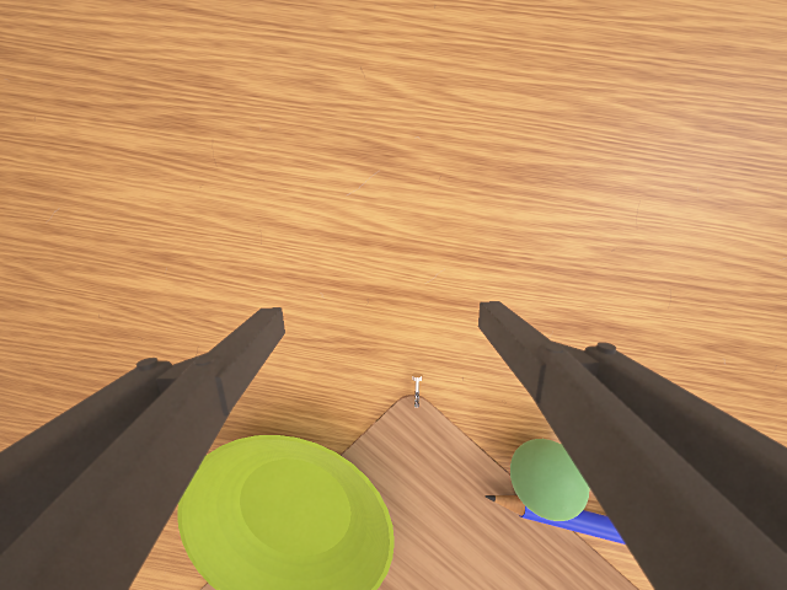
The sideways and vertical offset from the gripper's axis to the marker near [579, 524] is 12.6 cm to the right and 15.0 cm down.
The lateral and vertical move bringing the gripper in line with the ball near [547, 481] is 9.0 cm to the right and 9.8 cm down.
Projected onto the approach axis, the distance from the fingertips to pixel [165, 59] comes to 9.1 cm.
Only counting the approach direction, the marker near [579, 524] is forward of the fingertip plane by 1.2 cm.
